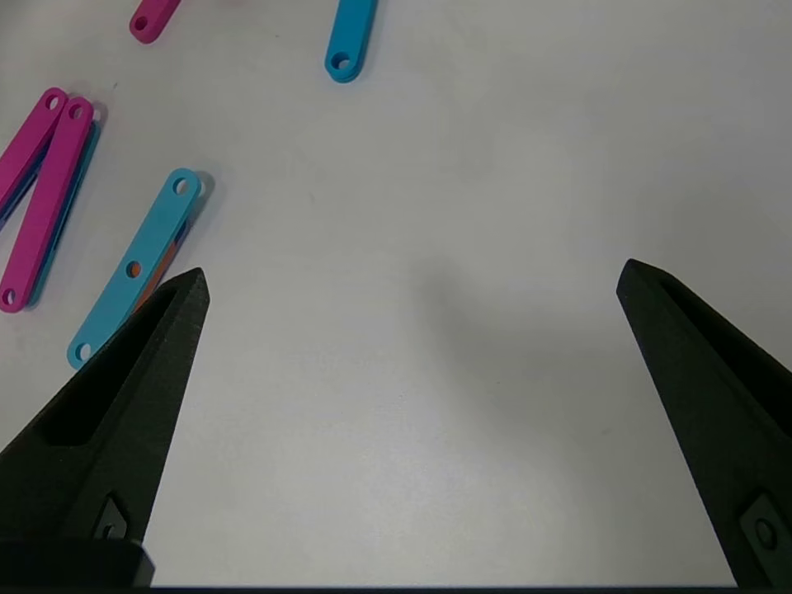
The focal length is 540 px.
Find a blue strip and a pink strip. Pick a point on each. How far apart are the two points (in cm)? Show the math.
Blue strip: pixel (175, 205), depth: about 27.7 cm
Pink strip: pixel (76, 118), depth: about 30.5 cm
Offset across the image: about 8.7 cm
Depth offset = 30.5 - 27.7 = 2.8 cm
Distance = sqrt(offset across the image^2 + depth offset^2) = sqrt(8.7^2 + 2.8^2) = 9.1 cm
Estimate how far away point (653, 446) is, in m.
0.21
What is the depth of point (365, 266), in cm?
25.6
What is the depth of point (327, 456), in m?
0.24
